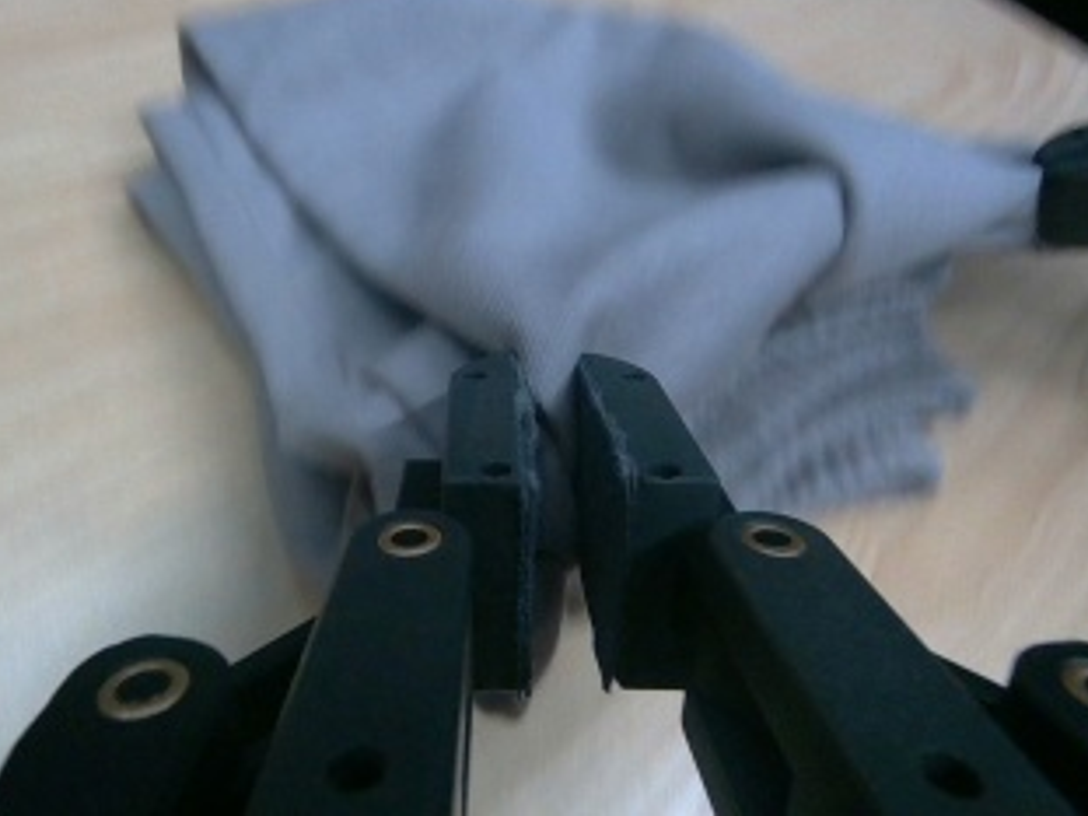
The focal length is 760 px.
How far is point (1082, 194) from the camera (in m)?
0.168
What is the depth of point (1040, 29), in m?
0.385
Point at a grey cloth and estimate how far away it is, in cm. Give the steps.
Position in the image: (411, 106)
Endpoints: (216, 302), (1037, 184)
Size in pixels = √((1037 - 216)² + (302 - 184)²) = 829 px
True size ≈ 18.3 cm
Depth = focal length · true size / size in pixels = 760 · 18.3 / 829 = 16.8 cm
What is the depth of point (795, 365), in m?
0.185
